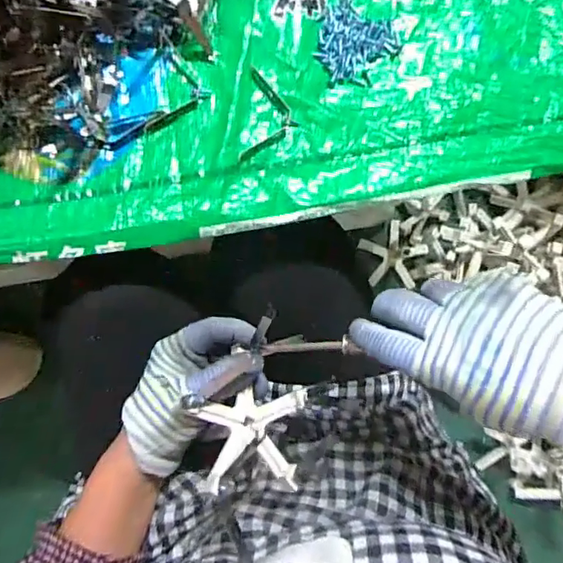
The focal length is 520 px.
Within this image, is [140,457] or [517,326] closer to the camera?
[517,326]

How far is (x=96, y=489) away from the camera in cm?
38.1

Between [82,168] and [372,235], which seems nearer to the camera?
[82,168]

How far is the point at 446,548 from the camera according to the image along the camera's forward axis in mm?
288

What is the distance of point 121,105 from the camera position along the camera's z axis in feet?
1.310

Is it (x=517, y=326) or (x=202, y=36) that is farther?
(x=202, y=36)

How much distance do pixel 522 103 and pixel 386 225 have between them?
41.1 centimetres

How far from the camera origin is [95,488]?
382 mm

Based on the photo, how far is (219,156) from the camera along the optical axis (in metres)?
0.394

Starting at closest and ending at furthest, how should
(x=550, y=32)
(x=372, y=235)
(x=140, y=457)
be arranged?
(x=140, y=457) < (x=550, y=32) < (x=372, y=235)

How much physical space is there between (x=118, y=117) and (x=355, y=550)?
339 millimetres

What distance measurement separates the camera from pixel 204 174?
39.1 cm

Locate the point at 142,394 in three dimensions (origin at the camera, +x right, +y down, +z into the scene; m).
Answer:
(-0.102, 0.082, 0.384)

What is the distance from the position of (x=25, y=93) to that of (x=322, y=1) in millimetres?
237

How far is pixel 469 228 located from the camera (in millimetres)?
827

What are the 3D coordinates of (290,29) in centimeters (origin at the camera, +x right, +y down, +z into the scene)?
(0.7, -19.6, 40.7)

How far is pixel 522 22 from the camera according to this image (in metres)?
0.425

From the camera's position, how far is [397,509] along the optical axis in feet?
1.301

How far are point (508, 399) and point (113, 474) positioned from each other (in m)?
0.279

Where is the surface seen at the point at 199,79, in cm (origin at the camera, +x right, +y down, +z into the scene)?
(-6.3, -15.5, 40.3)

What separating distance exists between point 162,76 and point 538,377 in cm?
33.2

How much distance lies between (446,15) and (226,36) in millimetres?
174

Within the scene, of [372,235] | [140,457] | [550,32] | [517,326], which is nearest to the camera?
[517,326]
